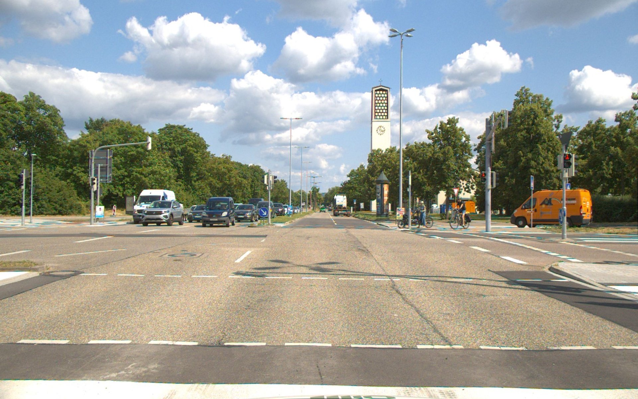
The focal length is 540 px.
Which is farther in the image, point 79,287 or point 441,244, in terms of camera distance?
point 441,244

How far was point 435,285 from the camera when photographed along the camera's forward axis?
384 inches

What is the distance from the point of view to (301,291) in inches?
350

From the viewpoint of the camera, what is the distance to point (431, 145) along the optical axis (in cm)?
5399

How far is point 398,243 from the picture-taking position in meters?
18.2

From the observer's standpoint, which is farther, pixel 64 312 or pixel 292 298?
pixel 292 298

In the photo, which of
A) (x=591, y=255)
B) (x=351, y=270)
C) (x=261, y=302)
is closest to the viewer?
(x=261, y=302)

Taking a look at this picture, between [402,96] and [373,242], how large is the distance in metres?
25.0

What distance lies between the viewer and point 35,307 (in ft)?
23.6

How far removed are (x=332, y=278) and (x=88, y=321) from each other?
475 cm

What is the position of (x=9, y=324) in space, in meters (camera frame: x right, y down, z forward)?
(-3.66, 1.42, 6.23)

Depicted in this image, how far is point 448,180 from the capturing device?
53.2 m

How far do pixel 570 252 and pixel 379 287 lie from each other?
8.52 meters

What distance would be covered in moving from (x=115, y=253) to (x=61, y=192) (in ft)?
154

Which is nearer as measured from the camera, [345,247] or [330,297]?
[330,297]

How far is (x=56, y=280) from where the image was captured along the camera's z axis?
9.49 meters

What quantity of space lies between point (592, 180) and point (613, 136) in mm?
4410

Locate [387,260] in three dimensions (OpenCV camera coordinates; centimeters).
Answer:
(157, 152, 1335)

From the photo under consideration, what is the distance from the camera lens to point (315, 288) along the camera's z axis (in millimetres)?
9045

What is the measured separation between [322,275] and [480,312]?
3.91 metres

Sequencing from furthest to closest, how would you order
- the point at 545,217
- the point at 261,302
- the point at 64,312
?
the point at 545,217
the point at 261,302
the point at 64,312

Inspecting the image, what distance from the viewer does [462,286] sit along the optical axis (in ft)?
30.9

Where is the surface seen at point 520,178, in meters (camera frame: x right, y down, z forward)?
(20.02, -1.69, 54.64)
